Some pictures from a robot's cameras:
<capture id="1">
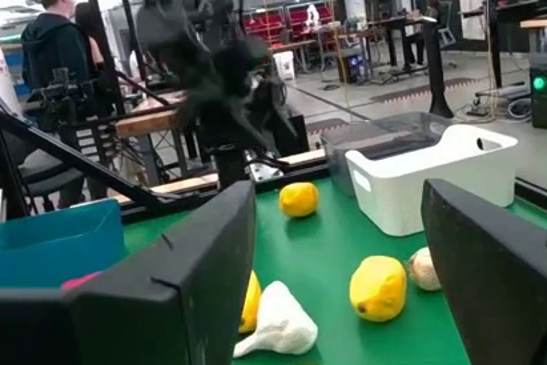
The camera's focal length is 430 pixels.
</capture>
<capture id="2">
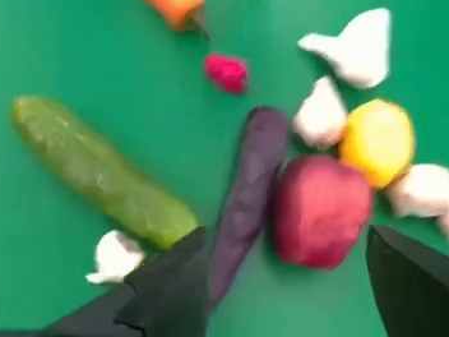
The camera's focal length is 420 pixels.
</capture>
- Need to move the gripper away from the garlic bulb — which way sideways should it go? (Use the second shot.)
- Left.
